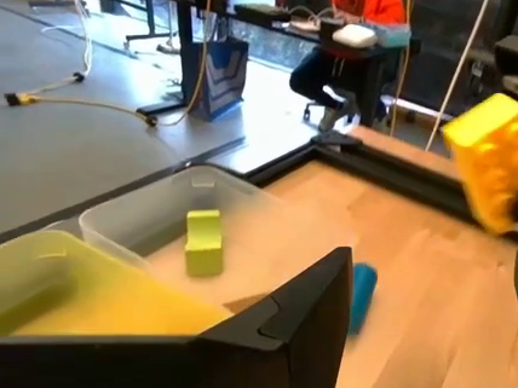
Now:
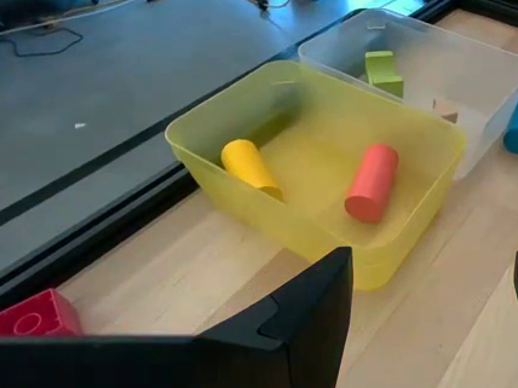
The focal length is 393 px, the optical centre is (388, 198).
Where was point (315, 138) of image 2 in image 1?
[90, 321]
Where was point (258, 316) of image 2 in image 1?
on the gripper
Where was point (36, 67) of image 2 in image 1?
out of view
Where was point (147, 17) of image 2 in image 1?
[3, 124]
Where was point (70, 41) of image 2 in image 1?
out of view
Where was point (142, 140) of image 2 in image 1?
out of view
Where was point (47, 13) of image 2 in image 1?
out of view
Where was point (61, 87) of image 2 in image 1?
out of view
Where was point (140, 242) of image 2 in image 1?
out of view
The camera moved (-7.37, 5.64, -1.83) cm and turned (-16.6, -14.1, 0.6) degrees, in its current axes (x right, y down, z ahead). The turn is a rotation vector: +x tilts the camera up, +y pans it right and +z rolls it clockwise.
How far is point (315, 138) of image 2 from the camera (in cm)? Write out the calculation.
In image 1: (90, 321)
Lens distortion: small
With the camera's turn undone = (90, 321) rotated by (16.6, 14.1, -0.6) degrees = (230, 197)
Disparity in x = 230 − 315 = -85 px
Pixels from centre = 230 − 388 = -158 px
Depth = (focal length × move right − pixels from centre × move ahead) / disparity = (393 × (-7.37) − (-158) × (-1.83)) / (-85) = (-2896.41 − 289.14) / (-85) = -3185.55 / (-85) = 37.5 cm
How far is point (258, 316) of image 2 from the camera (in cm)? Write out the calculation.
In image 1: it moves with the camera, so can't triangulate
Depth by eye ≈ 6.7 cm
